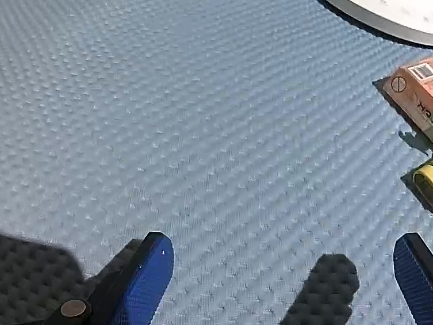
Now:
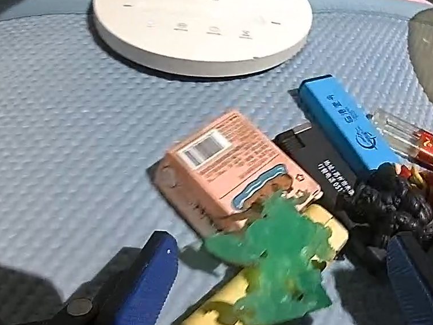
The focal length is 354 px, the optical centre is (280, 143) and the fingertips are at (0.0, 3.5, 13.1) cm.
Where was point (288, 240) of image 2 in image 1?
out of view
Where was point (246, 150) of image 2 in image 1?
out of view
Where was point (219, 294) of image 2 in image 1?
out of view
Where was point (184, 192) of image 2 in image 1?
[410, 95]
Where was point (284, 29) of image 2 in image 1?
out of view
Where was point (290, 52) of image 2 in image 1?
out of view
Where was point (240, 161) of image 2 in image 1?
out of view
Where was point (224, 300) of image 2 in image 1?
out of view
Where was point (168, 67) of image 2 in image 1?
[378, 25]
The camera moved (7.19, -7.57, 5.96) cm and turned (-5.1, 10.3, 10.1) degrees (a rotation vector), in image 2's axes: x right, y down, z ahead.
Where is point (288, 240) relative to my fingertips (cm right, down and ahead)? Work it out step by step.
In image 1: out of view, so can't triangulate
Depth by eye ≈ 12.2 cm
Right of the camera = (x − centre x) × depth ÷ focal length = (288 − 280) × 12.2 ÷ 354 = 0.3 cm
Down from the camera = (y − centre y) × depth ÷ focal length = (240 − 143) × 12.2 ÷ 354 = 3.3 cm
From the fingertips = (right, down, depth) − fingertips = (0.3, 3.3, 12.2) − (0.0, 3.5, 13.1) = (0.3, -0.2, -0.9) cm
Would closing now pinch that exact spot? yes
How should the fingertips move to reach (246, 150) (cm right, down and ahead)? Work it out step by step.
In image 1: out of view, so can't triangulate
Depth by eye ≈ 15.3 cm
Right of the camera = (x − centre x) × depth ÷ focal length = (246 − 280) × 15.3 ÷ 354 = -1.5 cm
Down from the camera = (y − centre y) × depth ÷ focal length = (150 − 143) × 15.3 ÷ 354 = 0.3 cm
From the fingertips = (right, down, depth) − fingertips = (-1.5, 0.3, 15.3) − (0.0, 3.5, 13.1) = (-1.5, -3.2, 2.2) cm
Would closing now pinch that exact spot? no
